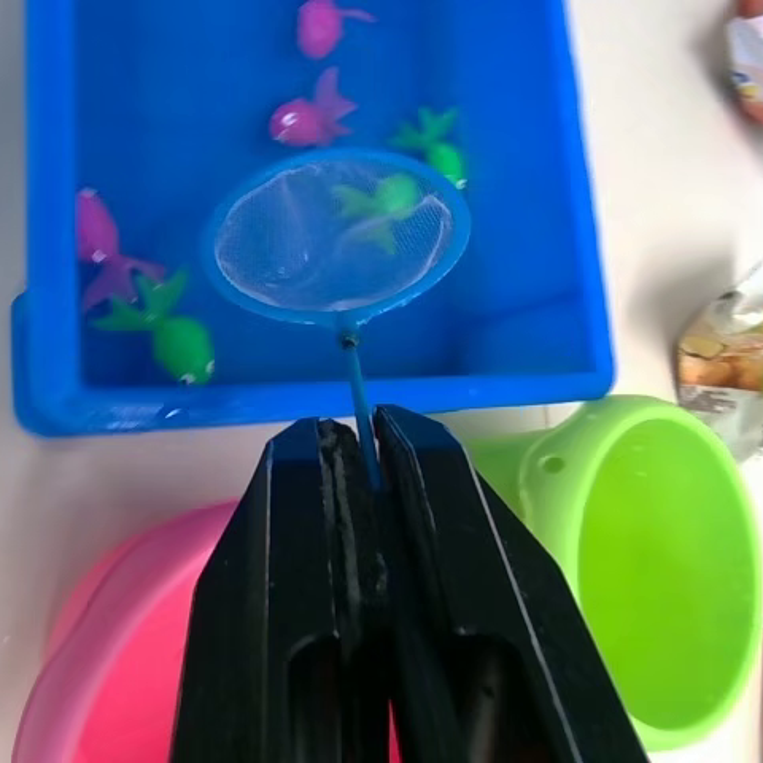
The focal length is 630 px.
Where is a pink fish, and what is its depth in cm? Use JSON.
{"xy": [304, 123], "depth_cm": 24.1}
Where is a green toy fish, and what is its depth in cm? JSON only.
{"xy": [396, 199], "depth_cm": 17.9}
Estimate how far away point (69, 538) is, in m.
0.194
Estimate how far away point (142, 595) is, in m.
0.161
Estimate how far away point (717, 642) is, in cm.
21.9
